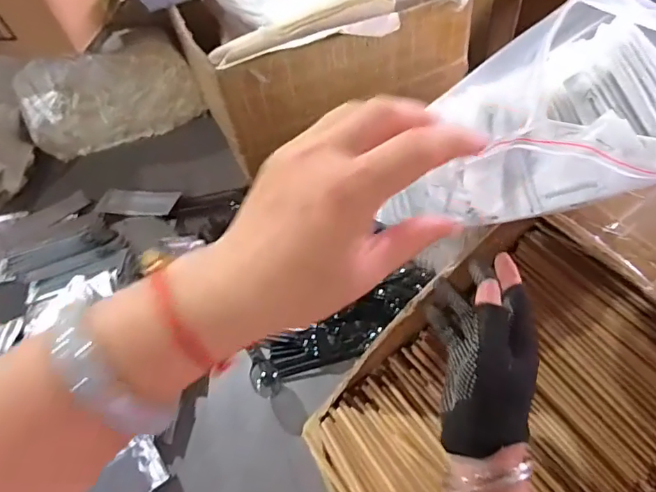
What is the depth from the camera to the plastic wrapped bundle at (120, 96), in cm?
77.2
